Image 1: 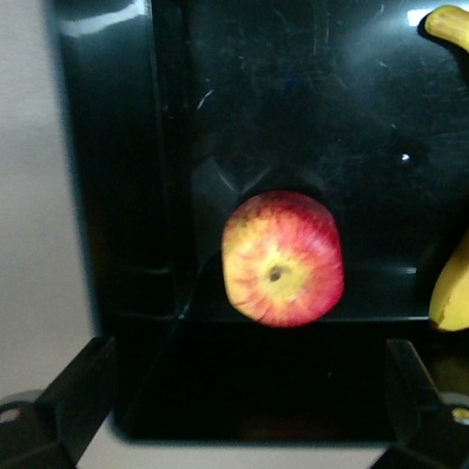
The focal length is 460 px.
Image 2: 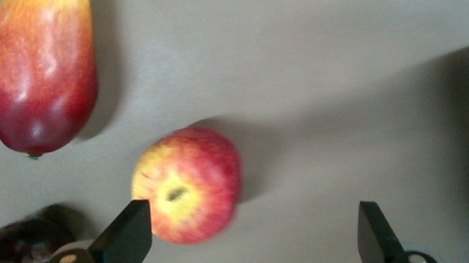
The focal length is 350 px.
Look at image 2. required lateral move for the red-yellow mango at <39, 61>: Left
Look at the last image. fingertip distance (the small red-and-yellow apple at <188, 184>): 6.0 centimeters
